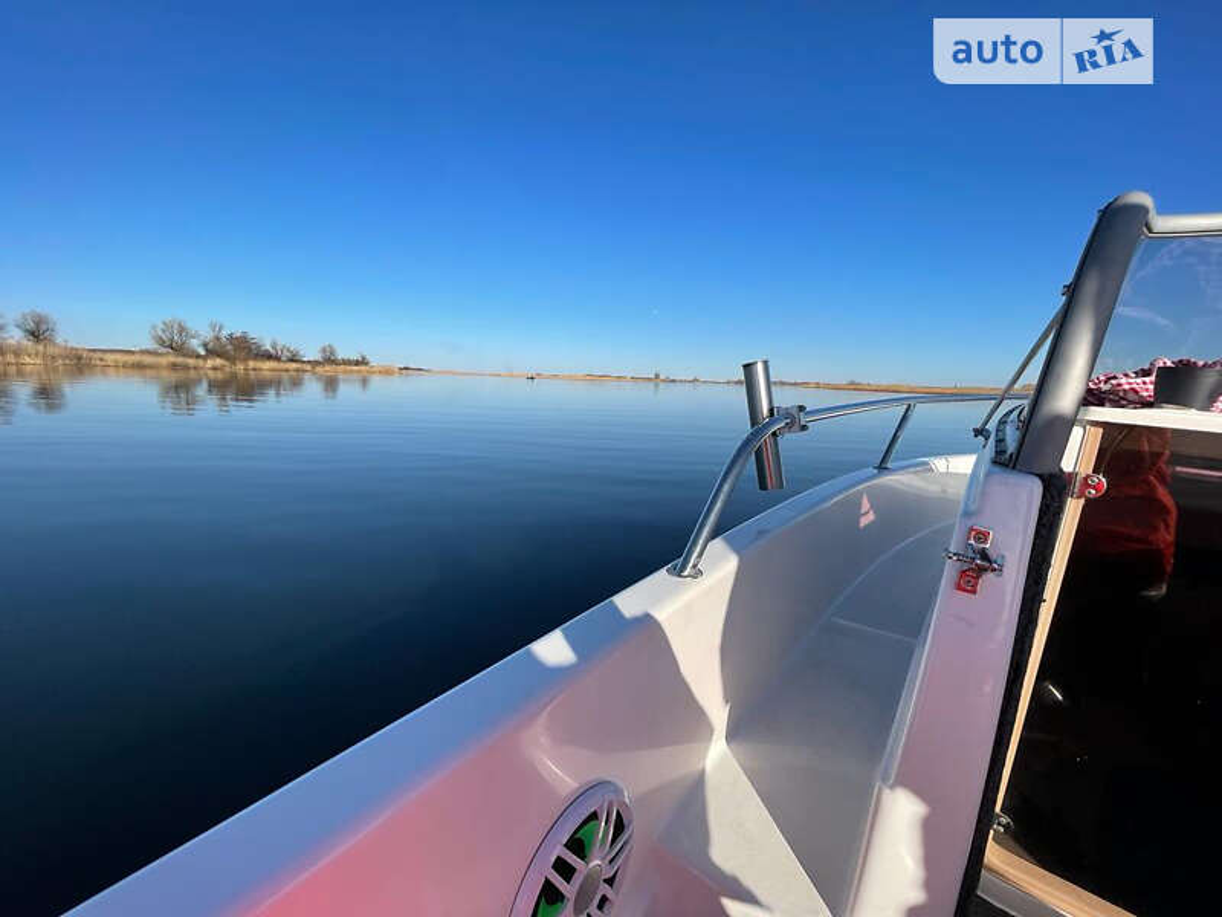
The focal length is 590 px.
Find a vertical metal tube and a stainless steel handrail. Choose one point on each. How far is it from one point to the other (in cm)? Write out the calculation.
Vertical metal tube: at (758, 417), depth ≈ 112.5 cm
Stainless steel handrail: at (788, 425), depth ≈ 112.1 cm
Offset in the image plane ≈ 5.9 cm
Depth offset = 112.5 − 112.1 = 0.4 cm
Distance = √(offset in the image plane² + depth offset²) = √(5.9² + 0.4²) = 5.9 cm
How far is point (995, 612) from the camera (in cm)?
74.7
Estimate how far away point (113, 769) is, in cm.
135.4
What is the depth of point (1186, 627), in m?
1.10
